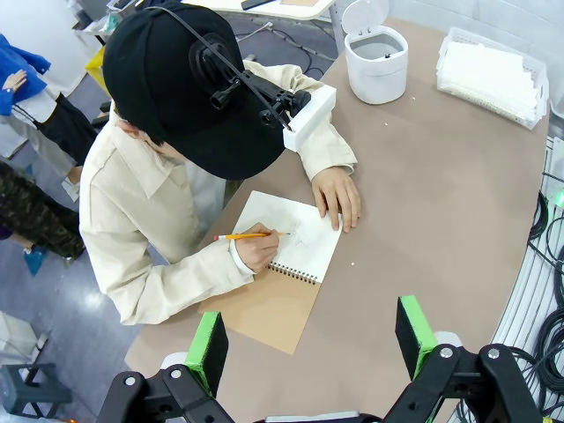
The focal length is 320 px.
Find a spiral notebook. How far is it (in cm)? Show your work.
Position in the image: (291, 264)
Edge pixels: (244, 334), (301, 203)
Span in the image = √((301 - 244)² + (334 - 203)²) = 143 px
True span ≈ 27.9 cm
Distance from the camera = focal length × true span / span in the image = 320 × 27.9 / 143 = 62.4 cm
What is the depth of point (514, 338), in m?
0.545
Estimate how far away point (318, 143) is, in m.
0.624
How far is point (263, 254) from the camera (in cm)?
56.2
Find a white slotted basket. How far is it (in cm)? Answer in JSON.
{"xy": [538, 92], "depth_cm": 57.2}
